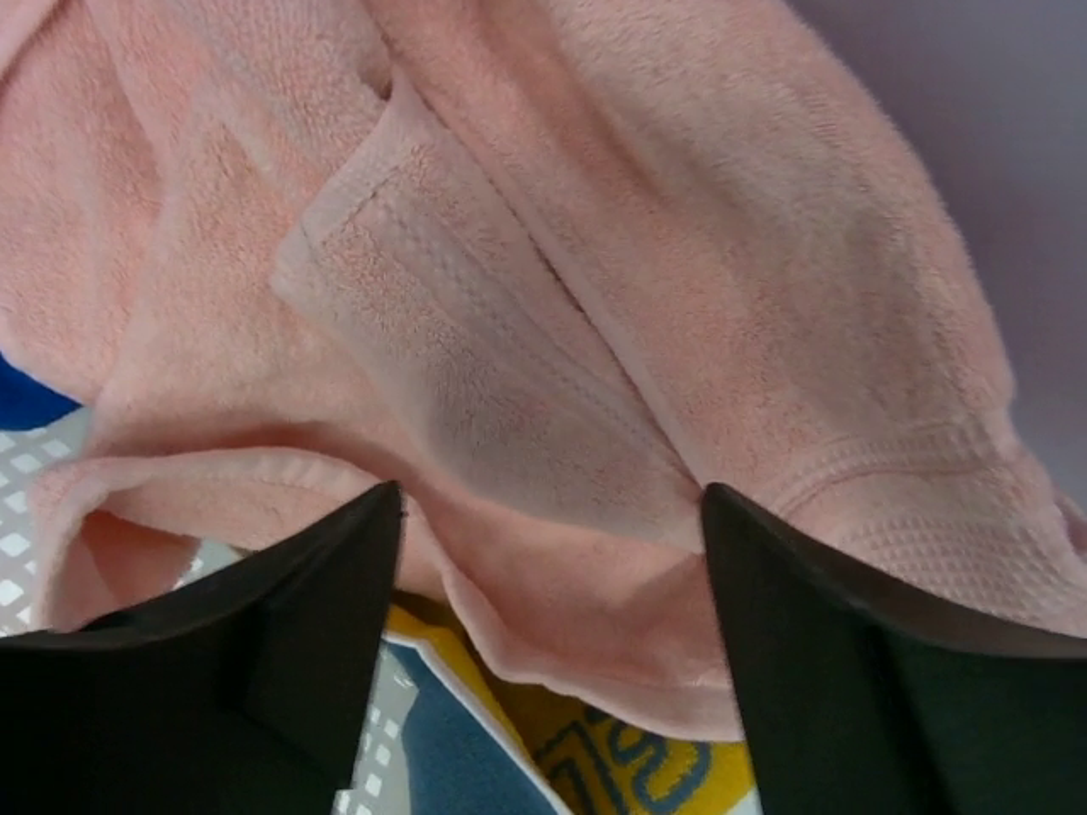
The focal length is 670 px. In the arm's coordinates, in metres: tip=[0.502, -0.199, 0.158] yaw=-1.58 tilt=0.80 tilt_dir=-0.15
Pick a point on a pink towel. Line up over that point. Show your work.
Pink towel: at (559, 308)
Spot straight below the gripper: (538, 480)
Offset right in the picture ≈ 0.003 m
Offset up in the picture ≈ 0.043 m
Picture right, in the arm's axes = (cos(yaw), sin(yaw)) = (cos(-1.58), sin(-1.58)) = (-0.009, -1.000)
Picture up, in the arm's axes = (-sin(yaw), cos(yaw)) = (1.000, -0.009)
Move = offset right · picture right + offset up · picture up = 0.003 · (-0.009, -1.000) + 0.043 · (1.000, -0.009) = (0.043, -0.003) m
Goal = tip + move = (0.502, -0.199) + (0.043, -0.003) = (0.545, -0.202) m
Length of the move = √(0.043² + (-0.003)²) = 0.043 m
Lined up to begin with (within 0.02 m)? 0.043 ≥ 0.02, so no
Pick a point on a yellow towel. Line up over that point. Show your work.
Yellow towel: at (597, 746)
Spot straight below the gripper: (538, 480)
Offset right in the picture ≈ 0.024 m
Offset up in the picture ≈ -0.097 m
Picture right, in the arm's axes = (cos(yaw), sin(yaw)) = (cos(-1.58), sin(-1.58)) = (-0.009, -1.000)
Picture up, in the arm's axes = (-sin(yaw), cos(yaw)) = (1.000, -0.009)
Move = offset right · picture right + offset up · picture up = 0.024 · (-0.009, -1.000) + (-0.097) · (1.000, -0.009) = (-0.097, -0.023) m
Goal = tip + move = (0.502, -0.199) + (-0.097, -0.023) = (0.405, -0.222) m
Length of the move = √((-0.097)² + (-0.023)²) = 0.100 m
Lined up to begin with (within 0.02 m)? 0.100 ≥ 0.02, so no
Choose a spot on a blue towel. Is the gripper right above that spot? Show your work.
Blue towel: at (24, 394)
Spot straight below the gripper: (538, 480)
Offset right in the picture ≈ -0.150 m
Offset up in the picture ≈ 0.021 m
Picture right, in the arm's axes = (cos(yaw), sin(yaw)) = (cos(-1.58), sin(-1.58)) = (-0.009, -1.000)
Picture up, in the arm's axes = (-sin(yaw), cos(yaw)) = (1.000, -0.009)
Move = offset right · picture right + offset up · picture up = -0.150 · (-0.009, -1.000) + 0.021 · (1.000, -0.009) = (0.022, 0.150) m
Goal = tip + move = (0.502, -0.199) + (0.022, 0.150) = (0.524, -0.049) m
Length of the move = √(0.022² + 0.150²) = 0.152 m
Lined up (within 0.02 m)? 0.152 ≥ 0.02, so no
